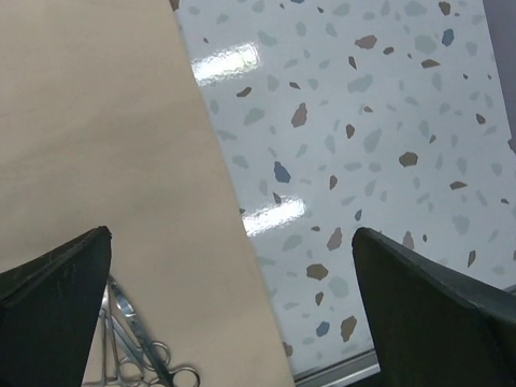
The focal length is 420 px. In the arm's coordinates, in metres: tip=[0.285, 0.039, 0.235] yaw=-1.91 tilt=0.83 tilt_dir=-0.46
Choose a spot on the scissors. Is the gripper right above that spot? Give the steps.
Scissors: pixel (158, 363)
Where the gripper would land: (201, 194)
Offset right in the image ≈ -0.039 m
Offset up in the image ≈ -0.153 m
Image right, in the arm's axes = (cos(yaw), sin(yaw)) = (cos(-1.91), sin(-1.91)) = (-0.333, -0.943)
Image up, in the arm's axes = (-sin(yaw), cos(yaw)) = (0.943, -0.333)
Move = offset right · image right + offset up · image up = -0.039 · (-0.333, -0.943) + (-0.153) · (0.943, -0.333) = (-0.131, 0.088) m
Goal = tip + move = (0.285, 0.039) + (-0.131, 0.088) = (0.154, 0.127) m
Length of the move = √((-0.131)² + 0.088²) = 0.158 m
Lined up (within 0.02 m)? 0.158 ≥ 0.02, so no
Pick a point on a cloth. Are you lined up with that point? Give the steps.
Cloth: pixel (39, 28)
Where the gripper would land: (201, 194)
Offset right in the image ≈ -0.129 m
Offset up in the image ≈ 0.134 m
Image right, in the arm's axes = (cos(yaw), sin(yaw)) = (cos(-1.91), sin(-1.91)) = (-0.333, -0.943)
Image up, in the arm's axes = (-sin(yaw), cos(yaw)) = (0.943, -0.333)
Move = offset right · image right + offset up · image up = -0.129 · (-0.333, -0.943) + 0.134 · (0.943, -0.333) = (0.169, 0.077) m
Goal = tip + move = (0.285, 0.039) + (0.169, 0.077) = (0.454, 0.116) m
Length of the move = √(0.169² + 0.077²) = 0.186 m
Lined up (within 0.02 m)? 0.186 ≥ 0.02, so no
